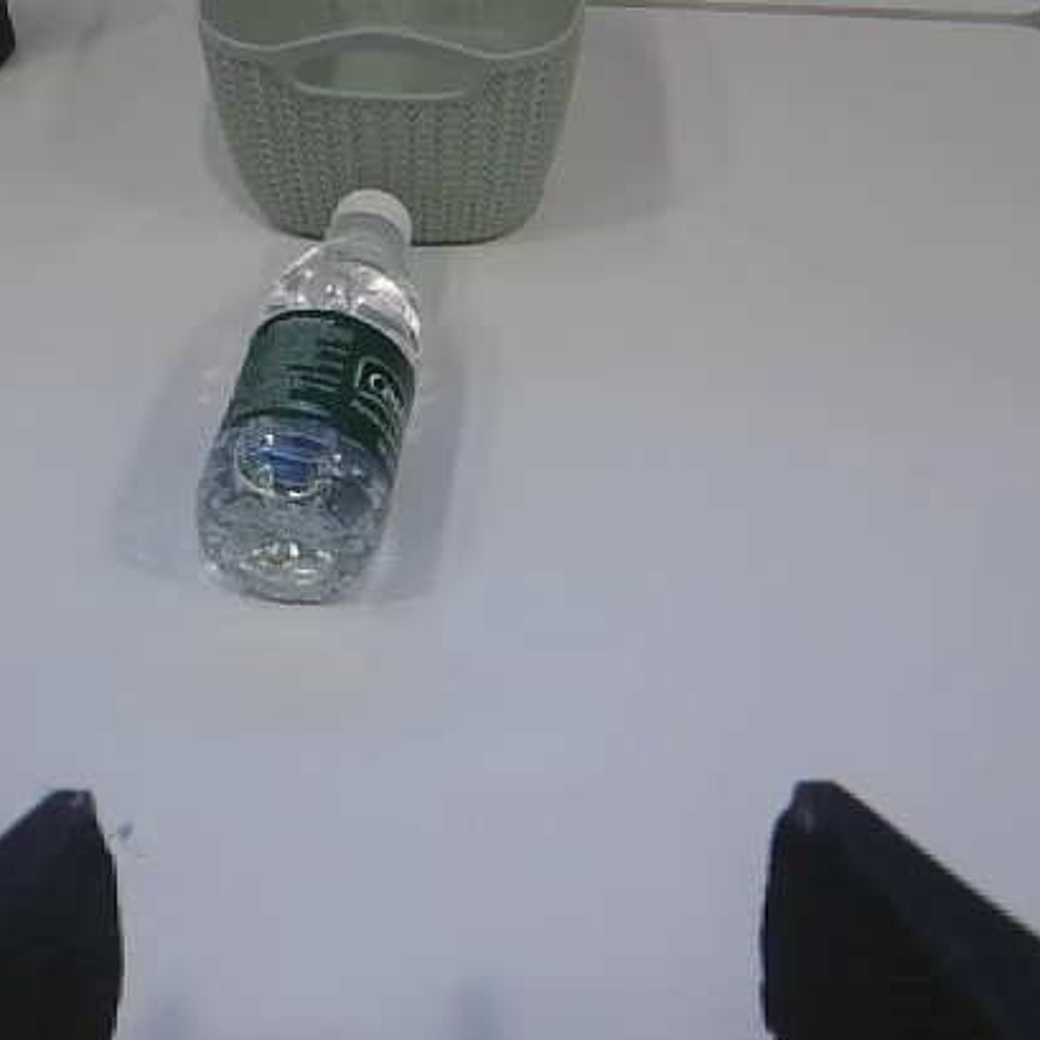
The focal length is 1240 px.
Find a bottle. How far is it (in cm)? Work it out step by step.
Position in the image: (298, 476)
Edges: (239, 376), (408, 413)
Size in the image = sqrt((408 - 239)^2 + (413 - 376)^2) = 173 px
Physical size ≈ 5.7 cm
Distance from the camera = focal length * physical size / size in the image = 1240 * 5.7 / 173 = 40.9 cm
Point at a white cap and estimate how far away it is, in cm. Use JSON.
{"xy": [382, 204], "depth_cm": 48.6}
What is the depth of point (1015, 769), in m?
0.378
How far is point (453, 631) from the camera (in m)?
0.409
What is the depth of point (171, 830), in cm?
36.4
